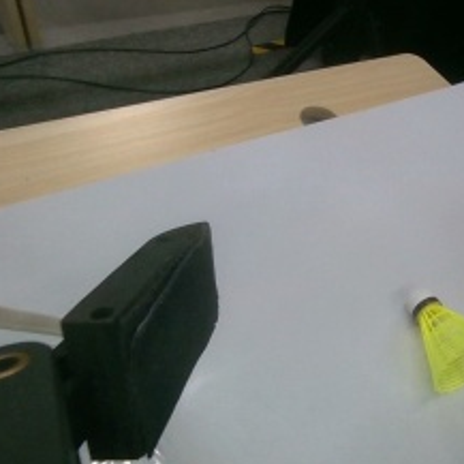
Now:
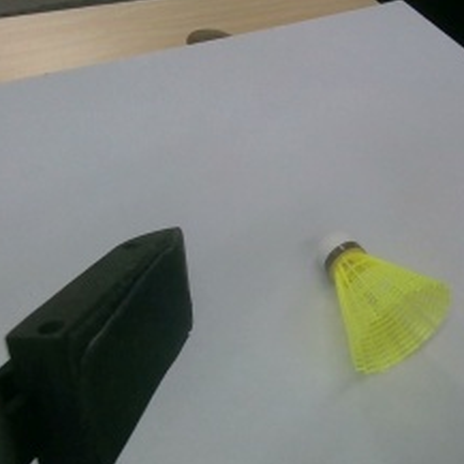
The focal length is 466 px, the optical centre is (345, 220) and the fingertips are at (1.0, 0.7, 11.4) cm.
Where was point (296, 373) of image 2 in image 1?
[390, 388]
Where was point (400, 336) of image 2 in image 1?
out of view
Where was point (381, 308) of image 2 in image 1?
[454, 349]
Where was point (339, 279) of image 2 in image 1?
[424, 324]
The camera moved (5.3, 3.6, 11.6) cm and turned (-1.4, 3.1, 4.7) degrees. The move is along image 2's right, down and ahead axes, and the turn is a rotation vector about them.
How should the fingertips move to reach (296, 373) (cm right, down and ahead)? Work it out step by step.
Same point in image 1: (390, 388)
Lens distortion: small
Corrected for the turn = (390, 388) rotated by (1.4, -3.1, -4.7) degrees = (377, 371)
Disparity in x = 377 - 296 = 81 px
Pixels from centre = 377 - 345 = 32 px
Depth = (focal length × move right - pixels from centre × move ahead) / disparity = (466 × 5.3 - 32 × 11.6) / 81 = (2469.8 - 371.2) / 81 = 2098.6 / 81 = 25.9 cm
Right of the camera = (x - centre x) × depth / focal length = (296 - 345) × 25.9 / 466 = -2.7 cm
Down from the camera = (y - centre y) × depth / focal length = (373 - 220) × 25.9 / 466 = 8.5 cm
From the fingertips = (right, down, depth) - fingertips = (-2.7, 8.5, 25.9) - (1.0, 0.7, 11.4) = (-3.7, 7.8, 14.5) cm
Would closing now pinch that exact spot? no
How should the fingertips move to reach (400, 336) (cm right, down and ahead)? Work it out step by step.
Same point in image 1: out of view, so can't triangulate
Estimated depth ≈ 27.3 cm
Right of the camera = (x - centre x) × depth / focal length = (400 - 345) × 27.3 / 466 = 3.2 cm
Down from the camera = (y - centre y) × depth / focal length = (336 - 220) × 27.3 / 466 = 6.8 cm
From the fingertips = (right, down, depth) - fingertips = (3.2, 6.8, 27.3) - (1.0, 0.7, 11.4) = (2.2, 6.1, 15.9) cm
Would closing now pinch that exact spot? no
